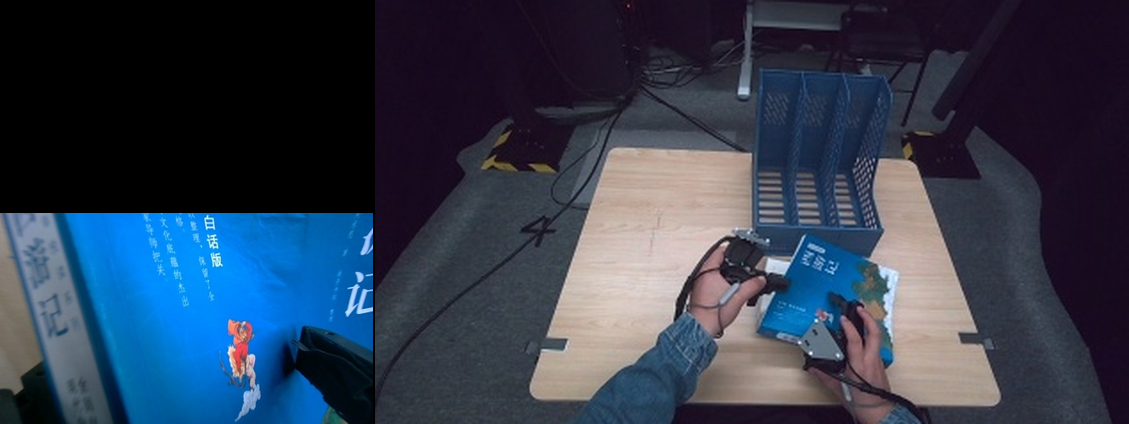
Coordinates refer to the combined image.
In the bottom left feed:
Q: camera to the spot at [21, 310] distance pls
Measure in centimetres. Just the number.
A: 7.9
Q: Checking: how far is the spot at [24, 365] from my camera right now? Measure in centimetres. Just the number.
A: 7.4
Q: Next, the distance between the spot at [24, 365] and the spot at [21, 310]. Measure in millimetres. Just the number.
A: 23
